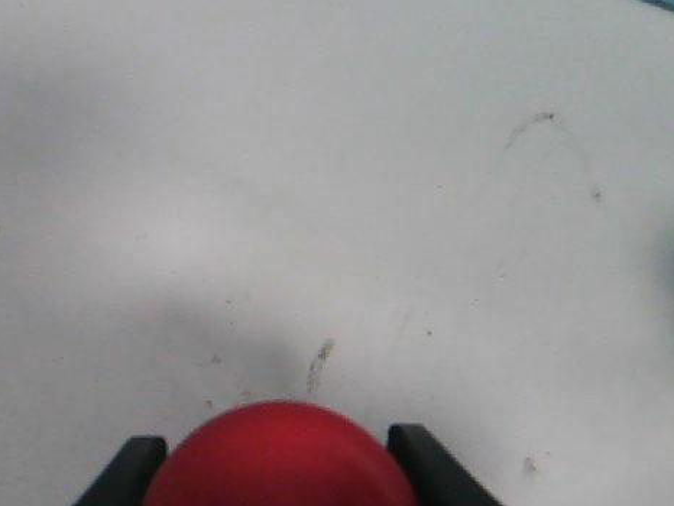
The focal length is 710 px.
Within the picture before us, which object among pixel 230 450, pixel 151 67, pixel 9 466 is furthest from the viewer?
pixel 151 67

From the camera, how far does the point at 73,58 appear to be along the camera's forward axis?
195 mm

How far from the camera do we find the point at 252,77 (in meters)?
0.195

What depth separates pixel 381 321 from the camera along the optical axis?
0.600ft

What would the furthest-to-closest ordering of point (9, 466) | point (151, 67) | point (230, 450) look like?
point (151, 67) > point (9, 466) > point (230, 450)

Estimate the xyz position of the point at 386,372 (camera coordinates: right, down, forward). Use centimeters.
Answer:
(1.3, 3.0, 18.0)

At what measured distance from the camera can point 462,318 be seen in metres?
0.183

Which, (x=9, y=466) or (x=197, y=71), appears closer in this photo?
(x=9, y=466)

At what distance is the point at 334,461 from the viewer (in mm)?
86

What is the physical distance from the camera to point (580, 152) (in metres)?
0.192

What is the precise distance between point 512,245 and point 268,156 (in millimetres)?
68

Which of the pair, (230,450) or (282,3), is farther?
(282,3)

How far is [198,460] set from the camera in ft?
0.282

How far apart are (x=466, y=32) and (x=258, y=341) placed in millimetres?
102

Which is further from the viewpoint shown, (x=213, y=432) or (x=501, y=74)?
(x=501, y=74)

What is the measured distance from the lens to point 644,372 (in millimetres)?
181

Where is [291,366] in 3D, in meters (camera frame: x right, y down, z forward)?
(-0.012, 0.029, 0.181)

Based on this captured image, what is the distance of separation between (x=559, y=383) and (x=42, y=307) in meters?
0.133

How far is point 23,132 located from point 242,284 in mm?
74

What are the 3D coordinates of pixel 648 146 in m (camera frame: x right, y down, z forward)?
(0.081, -0.028, 0.192)

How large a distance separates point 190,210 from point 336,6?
0.071 meters

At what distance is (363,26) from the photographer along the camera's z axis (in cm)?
19.8

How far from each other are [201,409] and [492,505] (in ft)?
0.364
